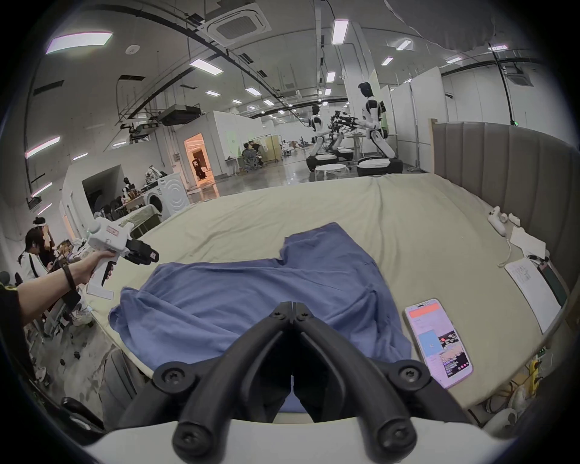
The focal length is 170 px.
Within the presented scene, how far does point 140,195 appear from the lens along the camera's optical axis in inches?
89.01

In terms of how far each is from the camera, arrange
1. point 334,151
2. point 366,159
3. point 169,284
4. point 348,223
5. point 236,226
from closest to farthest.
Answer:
1. point 169,284
2. point 348,223
3. point 236,226
4. point 366,159
5. point 334,151

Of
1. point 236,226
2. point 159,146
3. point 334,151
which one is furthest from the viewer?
point 159,146

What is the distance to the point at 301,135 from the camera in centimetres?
712.7

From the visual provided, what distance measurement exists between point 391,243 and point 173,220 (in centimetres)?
122.8

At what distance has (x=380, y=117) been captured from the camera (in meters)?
1.844

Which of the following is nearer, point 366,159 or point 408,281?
point 408,281

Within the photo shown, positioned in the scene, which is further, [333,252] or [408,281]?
[333,252]

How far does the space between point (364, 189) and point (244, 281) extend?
0.693m

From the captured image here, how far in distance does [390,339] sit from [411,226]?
0.352 m

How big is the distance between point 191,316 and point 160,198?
111.80 inches

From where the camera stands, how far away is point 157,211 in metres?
1.790

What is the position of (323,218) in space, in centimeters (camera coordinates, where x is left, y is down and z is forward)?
(-11.1, -4.5, 56.7)

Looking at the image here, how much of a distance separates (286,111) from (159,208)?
710.0 cm

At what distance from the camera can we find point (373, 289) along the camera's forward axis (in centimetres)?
25.0

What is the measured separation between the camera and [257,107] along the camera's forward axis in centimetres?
679.8

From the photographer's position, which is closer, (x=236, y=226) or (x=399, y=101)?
(x=236, y=226)

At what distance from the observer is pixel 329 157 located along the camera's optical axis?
3.590 m

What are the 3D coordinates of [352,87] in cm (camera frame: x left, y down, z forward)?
(-207.7, -484.1, 416.4)

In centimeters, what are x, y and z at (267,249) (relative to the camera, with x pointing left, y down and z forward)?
(6.1, 4.6, 46.6)

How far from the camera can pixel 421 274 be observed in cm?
26.8

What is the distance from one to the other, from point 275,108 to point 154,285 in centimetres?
879.1

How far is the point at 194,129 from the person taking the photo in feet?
19.892
